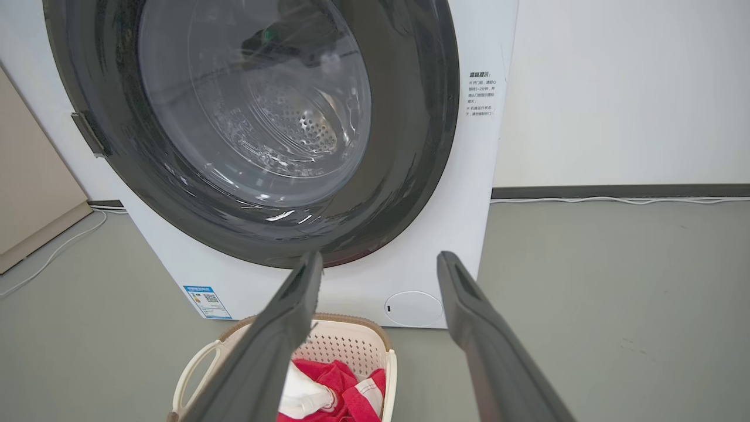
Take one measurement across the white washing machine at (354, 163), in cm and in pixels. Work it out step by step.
True size ≈ 56.5 cm
Opposite edges: (109, 163), (494, 163)
Apparent size = 494 - 109 = 385 px
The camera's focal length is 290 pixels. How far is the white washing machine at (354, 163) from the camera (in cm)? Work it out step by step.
Depth = focal length · true size / apparent size = 290 · 56.5 / 385 = 42.6 cm
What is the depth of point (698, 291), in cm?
65.8
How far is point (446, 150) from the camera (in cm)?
34.7
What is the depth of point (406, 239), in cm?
48.6
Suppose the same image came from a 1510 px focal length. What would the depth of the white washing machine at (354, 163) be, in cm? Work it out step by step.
Depth = focal length · true size / apparent size = 1510 · 56.5 / 385 = 221.6 cm
